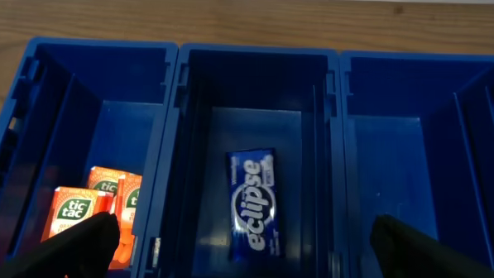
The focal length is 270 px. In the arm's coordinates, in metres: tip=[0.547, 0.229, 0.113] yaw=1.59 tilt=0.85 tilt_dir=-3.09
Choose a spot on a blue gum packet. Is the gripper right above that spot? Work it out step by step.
Blue gum packet: pixel (253, 205)
Spot straight below the gripper: (253, 222)
Offset right in the picture ≈ 0.000 m
Offset up in the picture ≈ 0.011 m
Picture right, in the arm's axes = (cos(yaw), sin(yaw)) = (cos(1.59), sin(1.59)) = (-0.019, 1.000)
Picture up, in the arm's axes = (-sin(yaw), cos(yaw)) = (-1.000, -0.019)
Move = offset right * picture right + offset up * picture up = 0.000 * (-0.019, 1.000) + 0.011 * (-1.000, -0.019) = (-0.011, 0.000) m
New position = tip + move = (0.547, 0.229) + (-0.011, 0.000) = (0.536, 0.229) m
Distance to move = sqrt((-0.011)^2 + 0.000^2) = 0.011 m
Lined up (within 0.02 m)? 0.011 < 0.02, so yes
